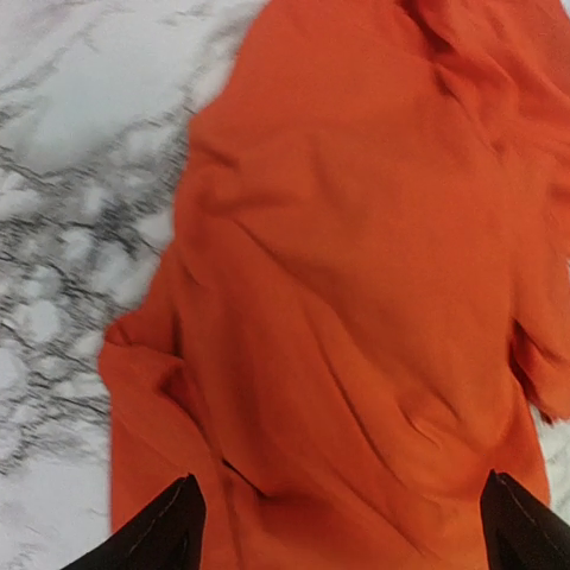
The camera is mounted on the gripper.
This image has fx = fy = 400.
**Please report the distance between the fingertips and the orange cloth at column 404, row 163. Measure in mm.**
roughly 136 mm

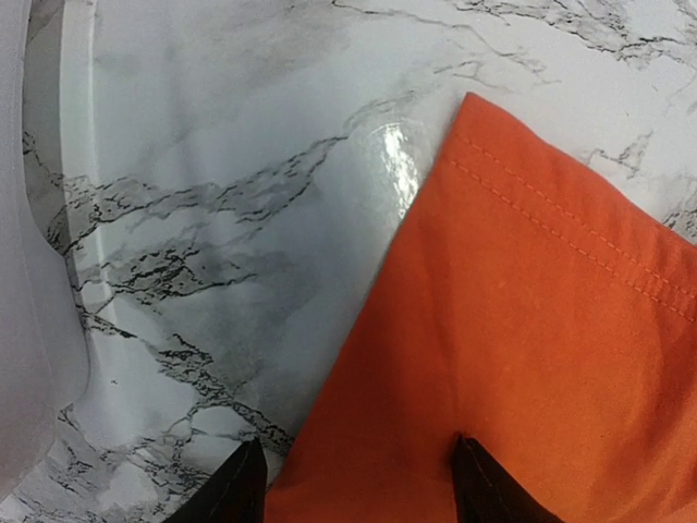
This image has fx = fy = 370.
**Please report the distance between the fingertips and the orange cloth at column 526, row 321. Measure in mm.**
roughly 59 mm

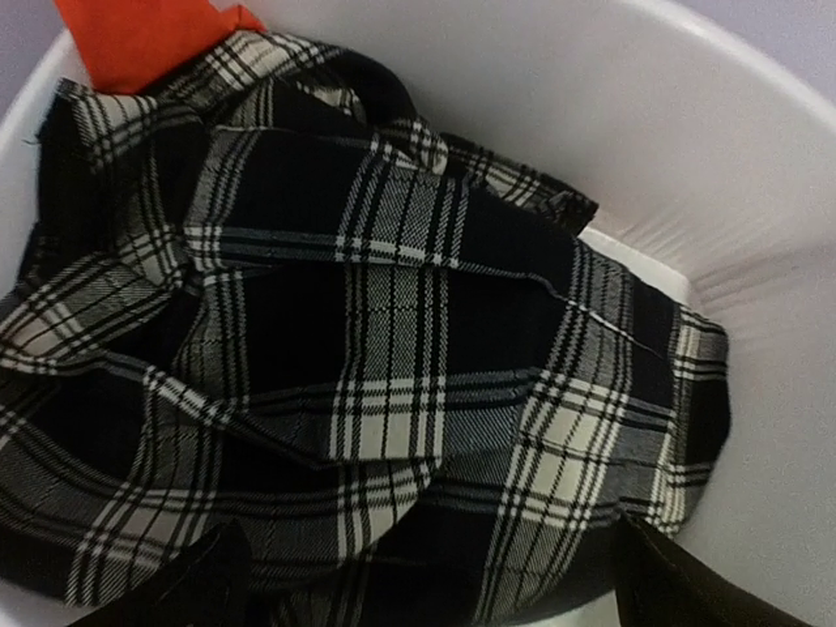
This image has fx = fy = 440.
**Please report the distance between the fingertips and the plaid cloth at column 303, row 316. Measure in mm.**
roughly 89 mm

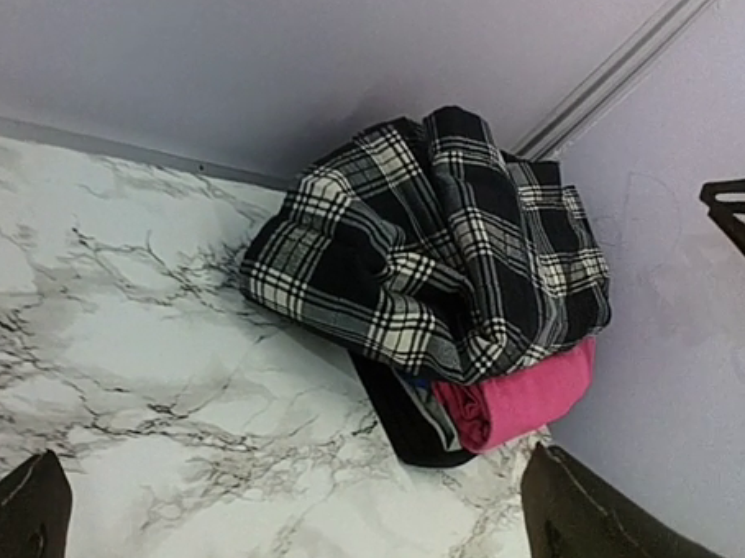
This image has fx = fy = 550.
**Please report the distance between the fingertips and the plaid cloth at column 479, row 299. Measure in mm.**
roughly 265 mm

